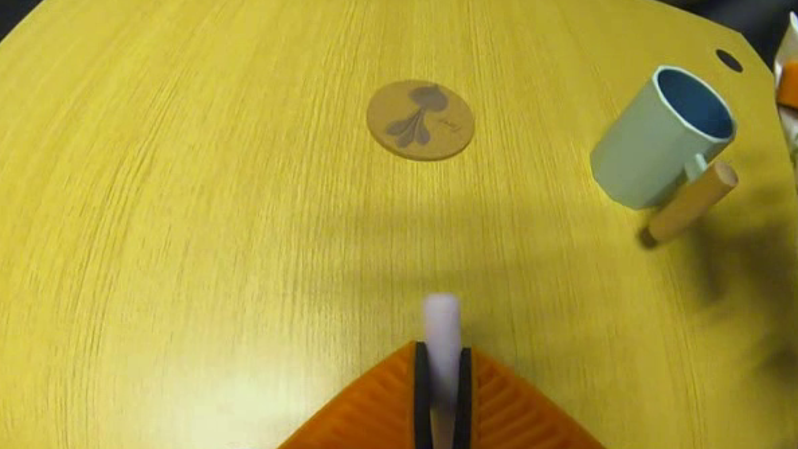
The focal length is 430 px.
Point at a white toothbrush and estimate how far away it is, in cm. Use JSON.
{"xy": [439, 321], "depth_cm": 13.7}
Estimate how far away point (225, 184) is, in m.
0.220
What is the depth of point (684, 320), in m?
0.233
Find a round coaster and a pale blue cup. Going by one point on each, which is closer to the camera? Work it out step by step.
Round coaster: at (419, 118), depth ≈ 28.0 cm
Pale blue cup: at (662, 139), depth ≈ 22.7 cm
Depths: 22.7 < 28.0
Closer: pale blue cup
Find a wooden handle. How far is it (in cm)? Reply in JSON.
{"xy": [691, 202], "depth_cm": 21.3}
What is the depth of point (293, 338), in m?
0.181
